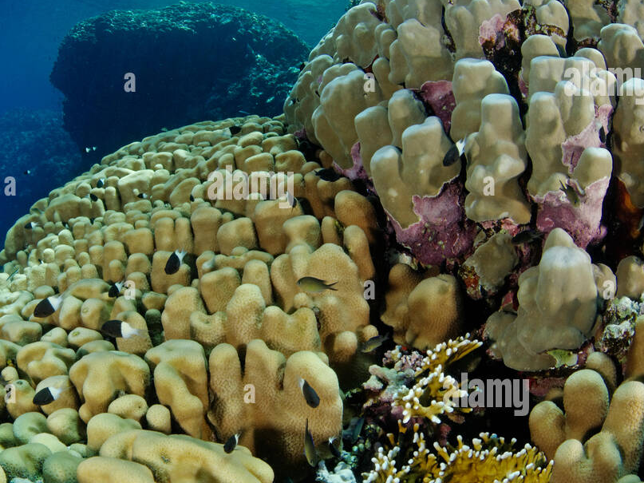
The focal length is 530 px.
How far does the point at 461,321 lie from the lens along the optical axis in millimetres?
3709

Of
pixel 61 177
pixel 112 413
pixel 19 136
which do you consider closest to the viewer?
pixel 112 413

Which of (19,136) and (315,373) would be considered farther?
(19,136)

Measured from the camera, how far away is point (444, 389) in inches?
132

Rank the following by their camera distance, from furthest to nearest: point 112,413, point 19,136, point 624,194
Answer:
point 19,136 > point 624,194 > point 112,413

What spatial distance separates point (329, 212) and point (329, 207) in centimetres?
4

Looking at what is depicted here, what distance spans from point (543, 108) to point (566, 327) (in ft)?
4.07

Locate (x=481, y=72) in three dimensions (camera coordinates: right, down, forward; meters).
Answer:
(1.00, -1.09, 3.51)

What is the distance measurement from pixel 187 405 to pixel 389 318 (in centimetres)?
155

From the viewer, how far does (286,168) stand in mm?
4684

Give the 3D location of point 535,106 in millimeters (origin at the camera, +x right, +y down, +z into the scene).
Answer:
(1211, -782, 3202)

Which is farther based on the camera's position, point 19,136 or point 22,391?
point 19,136

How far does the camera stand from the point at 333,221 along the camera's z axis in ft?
13.2

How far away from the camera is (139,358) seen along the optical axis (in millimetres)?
3217

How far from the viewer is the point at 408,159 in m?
3.54

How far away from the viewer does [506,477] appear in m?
2.92

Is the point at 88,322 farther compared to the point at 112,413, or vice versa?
the point at 88,322

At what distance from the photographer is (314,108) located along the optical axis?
5029 millimetres

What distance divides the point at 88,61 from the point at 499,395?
1744 cm

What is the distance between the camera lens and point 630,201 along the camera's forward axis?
356 centimetres

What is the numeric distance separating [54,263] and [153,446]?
10.0 feet

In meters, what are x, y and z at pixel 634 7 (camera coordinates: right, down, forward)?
(2.12, -1.61, 3.89)

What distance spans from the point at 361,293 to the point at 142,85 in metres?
14.9
